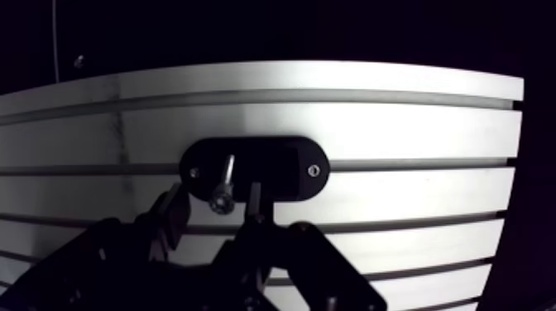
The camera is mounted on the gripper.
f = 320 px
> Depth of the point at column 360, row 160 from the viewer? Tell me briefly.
Looks like 22.8 centimeters.
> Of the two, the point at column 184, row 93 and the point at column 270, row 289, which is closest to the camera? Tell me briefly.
The point at column 184, row 93, it seems.
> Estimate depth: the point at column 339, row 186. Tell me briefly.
Somewhere near 22.8 centimeters.
